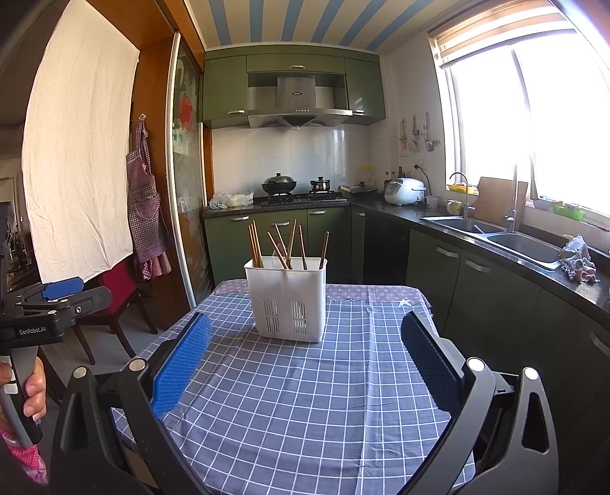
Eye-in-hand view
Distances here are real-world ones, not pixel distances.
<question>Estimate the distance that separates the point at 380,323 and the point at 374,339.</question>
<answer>0.06 m</answer>
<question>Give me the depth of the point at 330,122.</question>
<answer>2.12 m</answer>
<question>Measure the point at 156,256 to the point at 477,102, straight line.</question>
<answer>2.37 m</answer>
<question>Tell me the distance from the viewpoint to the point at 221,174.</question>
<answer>2.26 m</answer>
